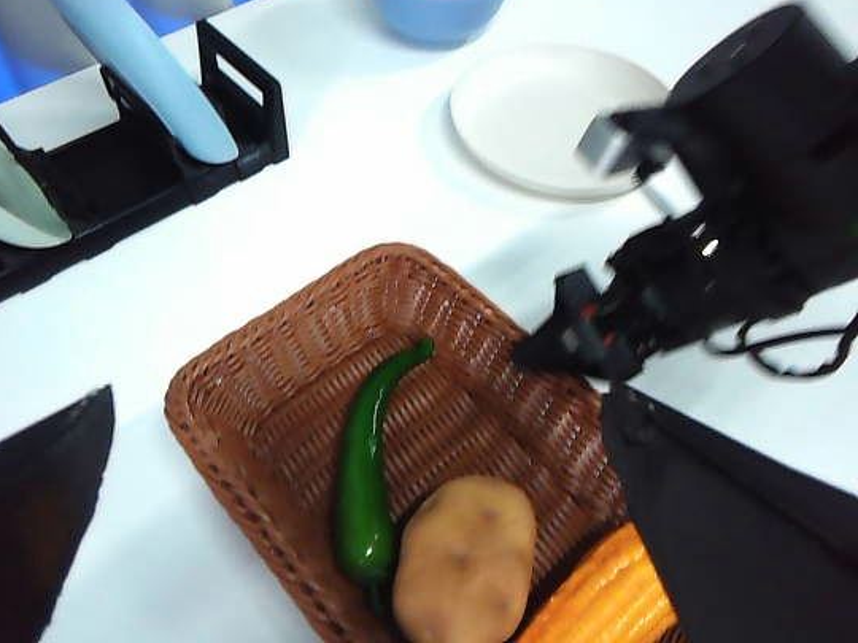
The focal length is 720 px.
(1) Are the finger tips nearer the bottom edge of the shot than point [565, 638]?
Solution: no
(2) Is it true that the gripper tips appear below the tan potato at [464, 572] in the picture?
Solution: no
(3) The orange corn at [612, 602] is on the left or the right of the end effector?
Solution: right
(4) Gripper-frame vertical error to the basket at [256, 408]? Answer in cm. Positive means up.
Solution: -17.4
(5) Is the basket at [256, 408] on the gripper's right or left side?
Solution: left
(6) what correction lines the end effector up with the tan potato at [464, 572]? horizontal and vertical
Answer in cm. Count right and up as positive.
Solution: 4.8, -18.4
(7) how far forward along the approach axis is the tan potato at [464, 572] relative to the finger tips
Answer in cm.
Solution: 15.3
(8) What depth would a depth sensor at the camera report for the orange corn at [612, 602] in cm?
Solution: 34.0
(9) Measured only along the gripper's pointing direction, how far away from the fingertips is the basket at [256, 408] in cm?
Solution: 28.0
